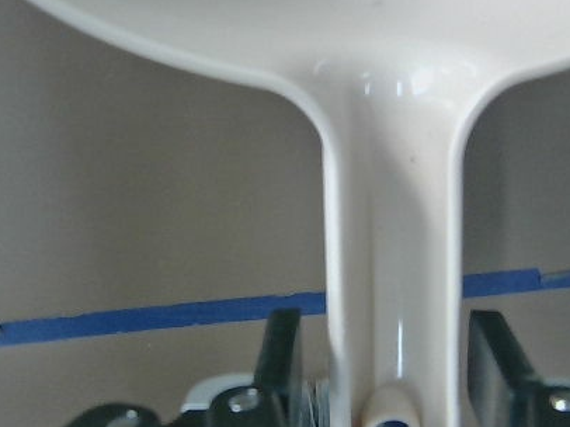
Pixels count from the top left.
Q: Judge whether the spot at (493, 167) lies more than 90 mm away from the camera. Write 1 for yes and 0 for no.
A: 1
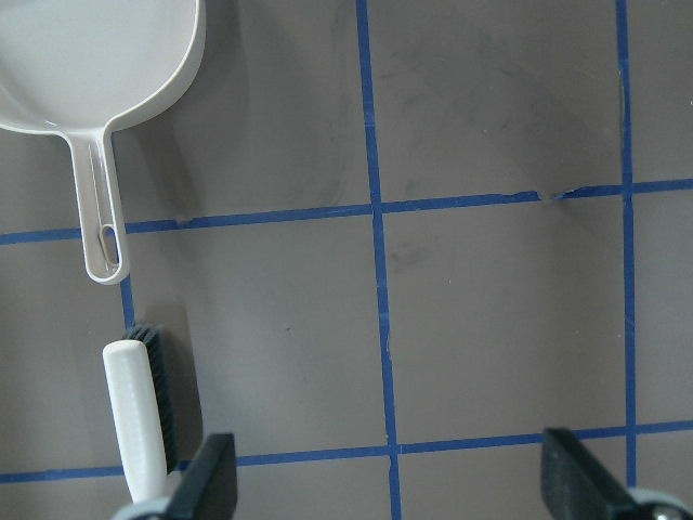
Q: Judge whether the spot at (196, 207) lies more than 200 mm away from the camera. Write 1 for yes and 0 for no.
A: 1
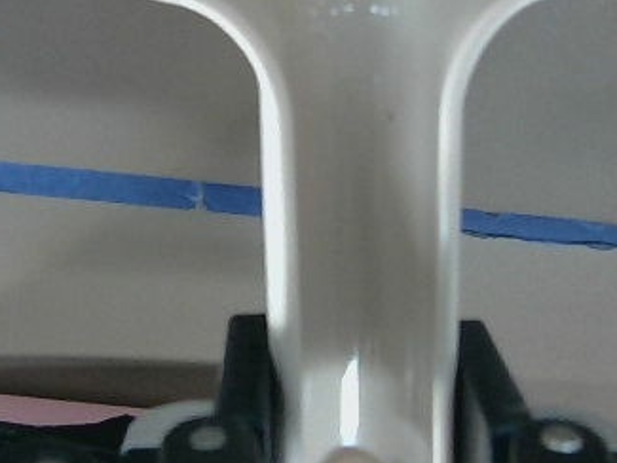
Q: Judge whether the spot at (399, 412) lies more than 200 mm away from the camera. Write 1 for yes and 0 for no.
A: 0
